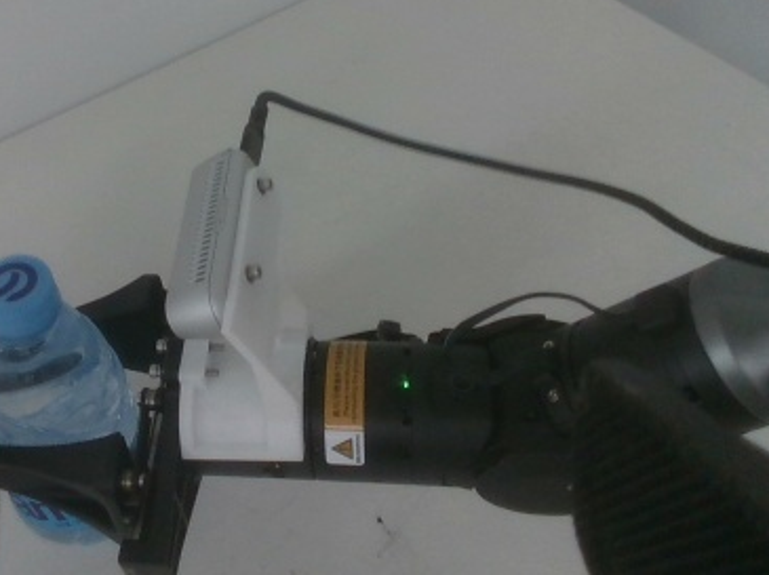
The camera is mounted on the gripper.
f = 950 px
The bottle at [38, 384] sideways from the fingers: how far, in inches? Left 3.2 inches.
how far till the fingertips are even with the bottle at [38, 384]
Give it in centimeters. 20.1 centimeters.
